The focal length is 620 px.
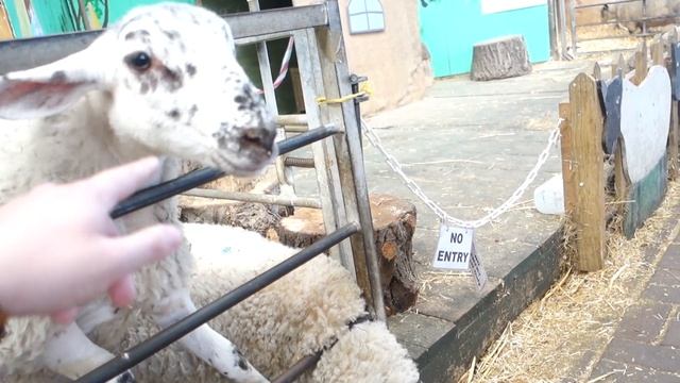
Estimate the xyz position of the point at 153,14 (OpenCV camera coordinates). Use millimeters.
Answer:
(-386, -366, 1281)

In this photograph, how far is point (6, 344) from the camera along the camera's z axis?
1354 millimetres

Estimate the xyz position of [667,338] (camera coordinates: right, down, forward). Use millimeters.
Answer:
(1341, 602, 2535)

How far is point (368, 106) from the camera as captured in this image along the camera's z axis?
286 inches

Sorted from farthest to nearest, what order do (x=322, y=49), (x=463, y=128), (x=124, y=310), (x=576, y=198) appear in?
(x=463, y=128) → (x=576, y=198) → (x=322, y=49) → (x=124, y=310)

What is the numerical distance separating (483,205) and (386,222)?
139cm

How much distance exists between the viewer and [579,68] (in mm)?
8742

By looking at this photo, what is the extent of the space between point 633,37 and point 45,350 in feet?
38.6

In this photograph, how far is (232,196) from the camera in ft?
8.45

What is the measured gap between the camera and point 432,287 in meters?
2.60

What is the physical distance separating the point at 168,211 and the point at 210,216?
1624mm

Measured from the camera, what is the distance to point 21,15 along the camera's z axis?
14.1ft

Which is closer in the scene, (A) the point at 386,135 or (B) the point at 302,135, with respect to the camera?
(B) the point at 302,135

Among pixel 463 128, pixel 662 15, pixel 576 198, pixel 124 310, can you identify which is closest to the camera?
pixel 124 310

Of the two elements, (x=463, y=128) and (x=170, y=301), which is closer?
(x=170, y=301)

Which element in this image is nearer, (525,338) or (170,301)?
(170,301)

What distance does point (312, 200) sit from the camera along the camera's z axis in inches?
89.0

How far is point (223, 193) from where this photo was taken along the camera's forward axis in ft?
8.57

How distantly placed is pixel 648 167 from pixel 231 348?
290cm

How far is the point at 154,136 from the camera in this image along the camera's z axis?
4.17 ft

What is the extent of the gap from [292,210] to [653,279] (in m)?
1.81

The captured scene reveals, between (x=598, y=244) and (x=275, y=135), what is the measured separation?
2348mm

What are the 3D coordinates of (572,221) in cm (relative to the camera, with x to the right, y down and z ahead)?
(116, 15, 310)
